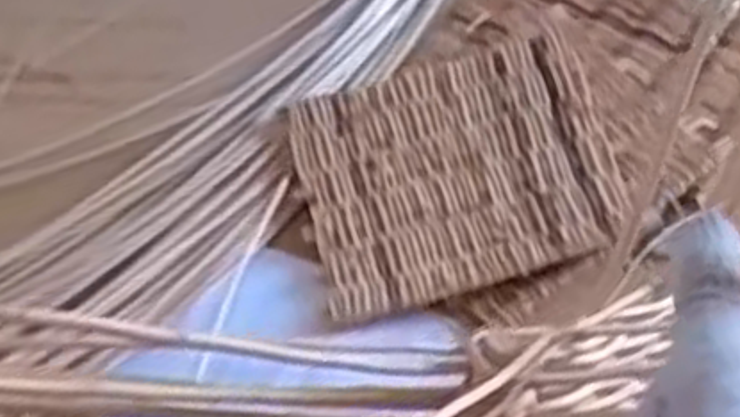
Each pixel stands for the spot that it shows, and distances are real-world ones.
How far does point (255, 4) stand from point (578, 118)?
23.89 inches

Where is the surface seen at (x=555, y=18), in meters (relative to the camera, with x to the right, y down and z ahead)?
(0.189, -0.194, 1.254)

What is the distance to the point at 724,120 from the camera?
1.194 meters

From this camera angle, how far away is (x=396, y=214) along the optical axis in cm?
114.9

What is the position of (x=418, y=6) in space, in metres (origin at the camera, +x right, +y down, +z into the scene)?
(0.053, -0.221, 1.353)

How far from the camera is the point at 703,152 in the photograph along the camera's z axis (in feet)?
3.723

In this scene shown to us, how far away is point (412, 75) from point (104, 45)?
35.0cm

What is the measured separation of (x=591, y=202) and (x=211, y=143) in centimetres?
37.2

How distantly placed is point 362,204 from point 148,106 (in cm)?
26.9

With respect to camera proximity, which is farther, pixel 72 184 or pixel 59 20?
pixel 59 20

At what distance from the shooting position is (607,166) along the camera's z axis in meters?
1.139

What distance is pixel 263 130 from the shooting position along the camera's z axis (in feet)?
3.985

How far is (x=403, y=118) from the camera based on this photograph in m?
1.187

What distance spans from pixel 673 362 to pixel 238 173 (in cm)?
84.0

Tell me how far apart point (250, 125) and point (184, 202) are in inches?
4.00

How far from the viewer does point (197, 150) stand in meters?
1.219

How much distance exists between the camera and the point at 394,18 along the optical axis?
52.67 inches

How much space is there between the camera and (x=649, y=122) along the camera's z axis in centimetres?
117.5

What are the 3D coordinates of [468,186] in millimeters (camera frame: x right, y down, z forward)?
(91, -21, 1142)
